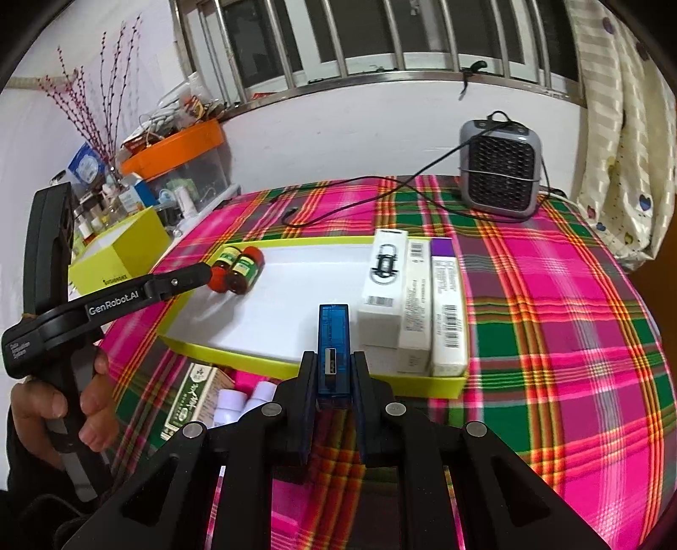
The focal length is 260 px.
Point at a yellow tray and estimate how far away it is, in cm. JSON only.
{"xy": [405, 384], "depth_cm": 15.6}
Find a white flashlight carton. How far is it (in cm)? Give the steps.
Position in the image: (379, 308)
Opposite edges: (364, 285), (404, 289)
Apparent span = sqrt((404 - 364)^2 + (289 - 285)^2) = 40 px
Physical span ≈ 2.9 cm
Depth = focal length * physical span / apparent span = 260 * 2.9 / 40 = 18.9 cm
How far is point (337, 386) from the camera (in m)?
0.106
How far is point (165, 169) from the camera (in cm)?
47.6
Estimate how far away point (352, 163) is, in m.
0.631
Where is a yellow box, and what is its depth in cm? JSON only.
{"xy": [125, 251], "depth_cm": 34.9}
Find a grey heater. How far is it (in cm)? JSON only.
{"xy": [502, 161], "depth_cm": 25.5}
